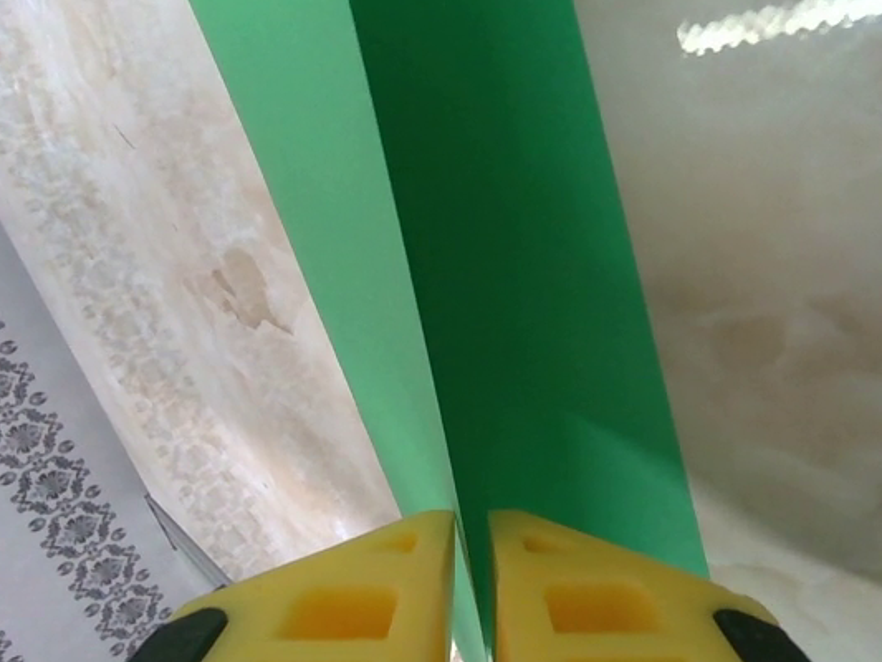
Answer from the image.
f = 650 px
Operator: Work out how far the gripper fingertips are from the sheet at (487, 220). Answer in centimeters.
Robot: 4.6 cm
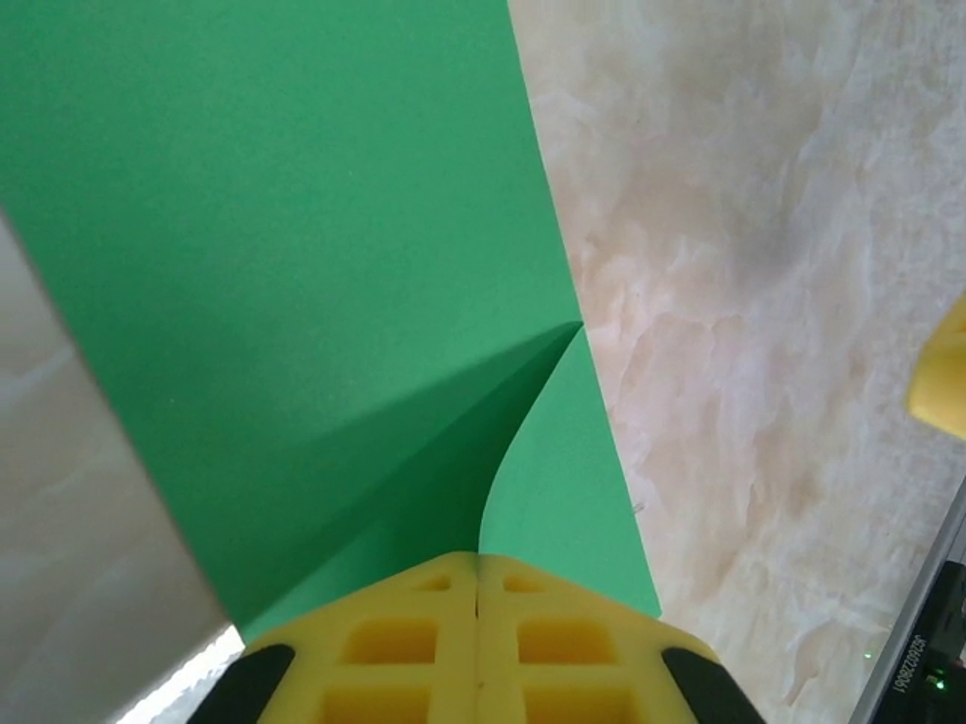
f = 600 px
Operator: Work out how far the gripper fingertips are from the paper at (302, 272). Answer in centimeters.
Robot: 5.8 cm
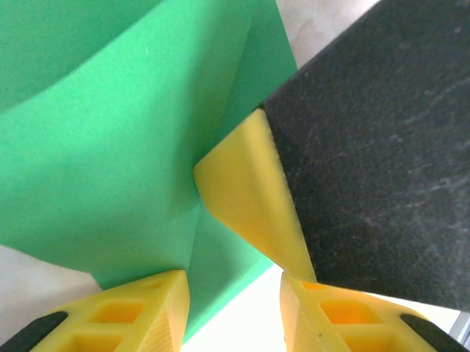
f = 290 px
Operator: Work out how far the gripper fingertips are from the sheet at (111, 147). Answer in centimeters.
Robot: 5.6 cm
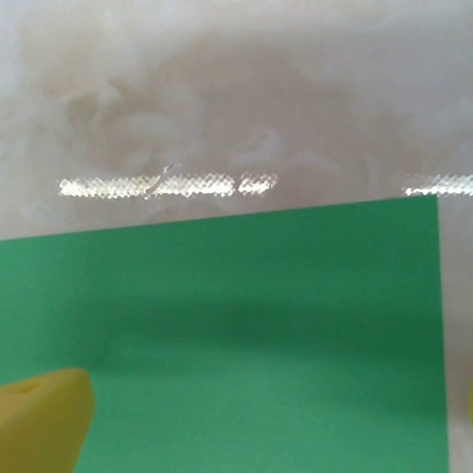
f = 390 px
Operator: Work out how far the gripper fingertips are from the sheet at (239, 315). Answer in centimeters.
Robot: 2.0 cm
